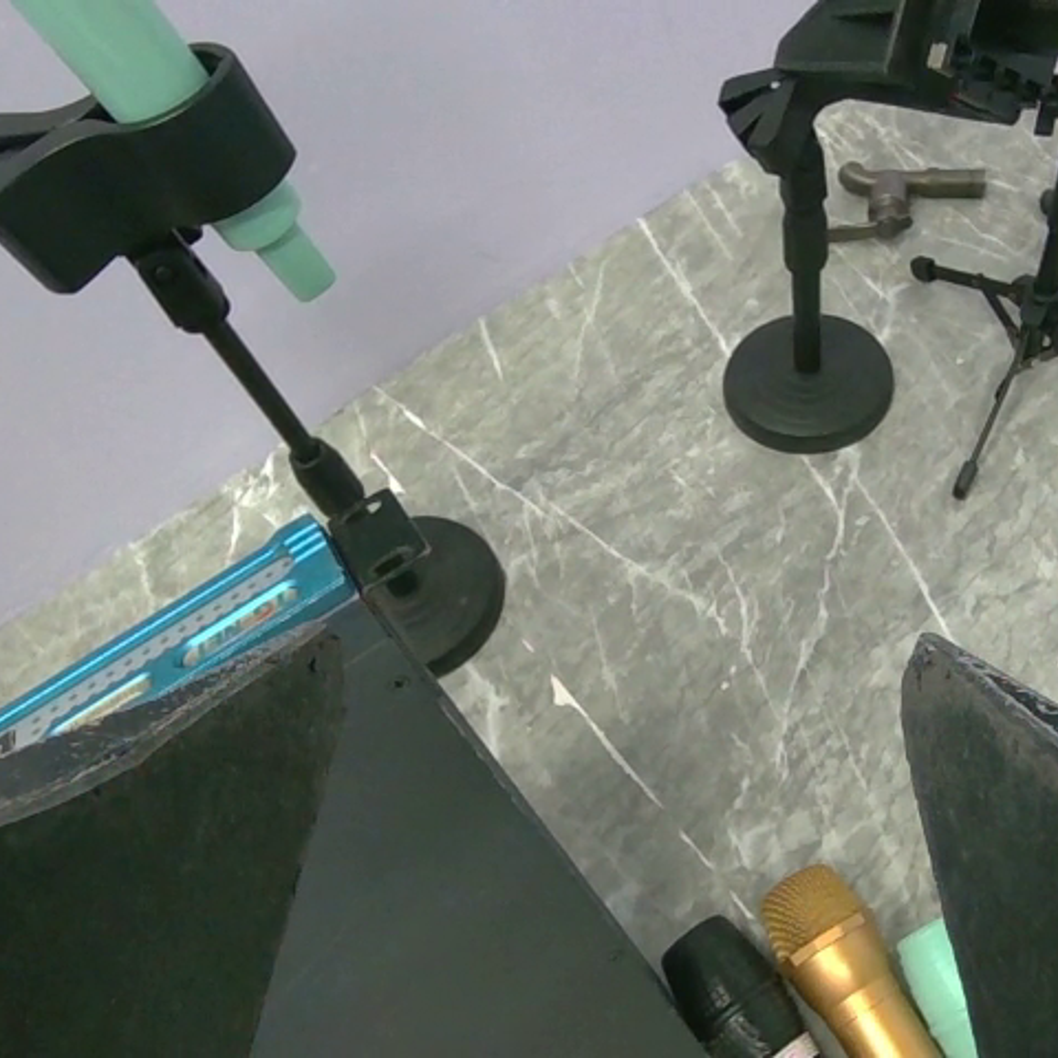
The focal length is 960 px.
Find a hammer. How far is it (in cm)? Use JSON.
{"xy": [887, 186], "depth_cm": 69.4}
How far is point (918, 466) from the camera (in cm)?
58.4
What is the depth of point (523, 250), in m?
0.693
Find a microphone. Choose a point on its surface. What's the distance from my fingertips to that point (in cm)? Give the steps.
Where the fingertips would meet: at (622, 647), depth ~ 14.9 cm
Microphone: at (823, 931), depth ~ 40.8 cm
Ahead = object depth - fingertip depth = 40.8 - 14.9 = 25.9 cm
Right of the fingertips ~ 7.6 cm
Down from the fingertips ~ 15.3 cm
Total distance = sqrt(ahead**2 + right**2 + down**2) = sqrt(25.9**2 + 7.6**2 + 15.3**2) = 31.0 cm
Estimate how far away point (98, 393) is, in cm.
56.2
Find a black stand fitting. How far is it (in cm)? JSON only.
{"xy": [95, 188], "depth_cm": 30.7}
